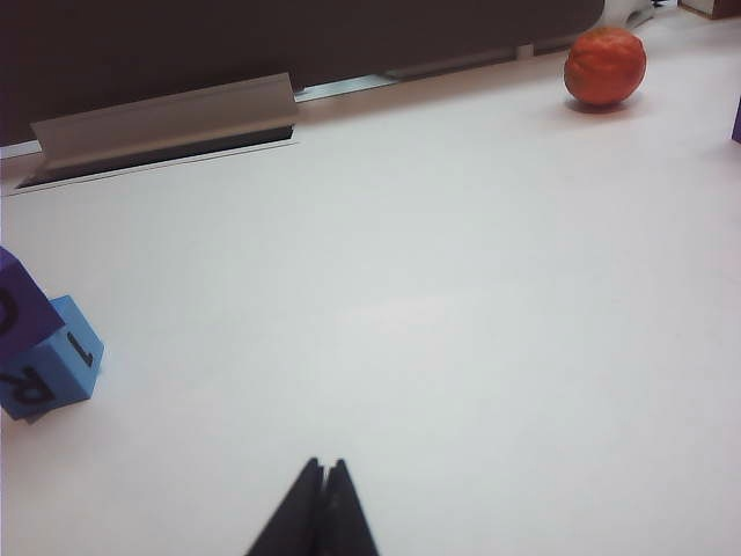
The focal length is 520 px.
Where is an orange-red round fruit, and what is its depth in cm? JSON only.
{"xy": [606, 64], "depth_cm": 51.6}
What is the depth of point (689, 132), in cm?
48.5
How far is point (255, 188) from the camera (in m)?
0.559
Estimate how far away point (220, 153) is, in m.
0.660
